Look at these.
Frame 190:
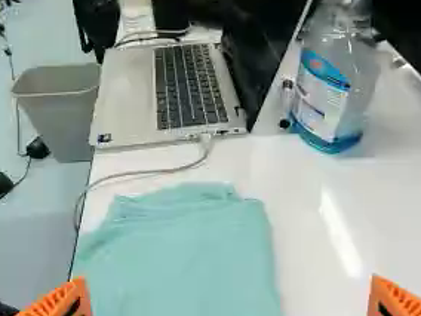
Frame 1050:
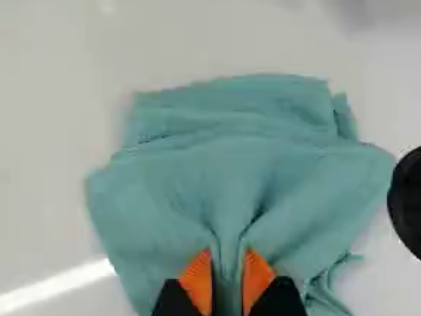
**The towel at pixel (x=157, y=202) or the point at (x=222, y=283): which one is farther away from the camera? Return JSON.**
{"answer": "towel at pixel (x=157, y=202)"}

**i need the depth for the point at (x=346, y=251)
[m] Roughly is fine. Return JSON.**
{"answer_m": 0.20}

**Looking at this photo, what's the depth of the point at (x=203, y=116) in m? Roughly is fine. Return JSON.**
{"answer_m": 0.23}

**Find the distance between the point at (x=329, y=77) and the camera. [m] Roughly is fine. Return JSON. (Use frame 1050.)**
{"answer_m": 0.26}

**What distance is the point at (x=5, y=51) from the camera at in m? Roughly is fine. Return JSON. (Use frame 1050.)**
{"answer_m": 0.27}

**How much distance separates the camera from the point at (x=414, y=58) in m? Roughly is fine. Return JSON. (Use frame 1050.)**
{"answer_m": 0.26}

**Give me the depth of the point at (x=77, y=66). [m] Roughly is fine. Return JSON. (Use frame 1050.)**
{"answer_m": 0.27}

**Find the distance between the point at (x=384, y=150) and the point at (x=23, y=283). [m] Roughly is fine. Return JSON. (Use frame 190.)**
{"answer_m": 1.26}

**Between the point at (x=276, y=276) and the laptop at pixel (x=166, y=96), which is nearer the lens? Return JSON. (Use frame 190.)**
{"answer": "point at (x=276, y=276)"}

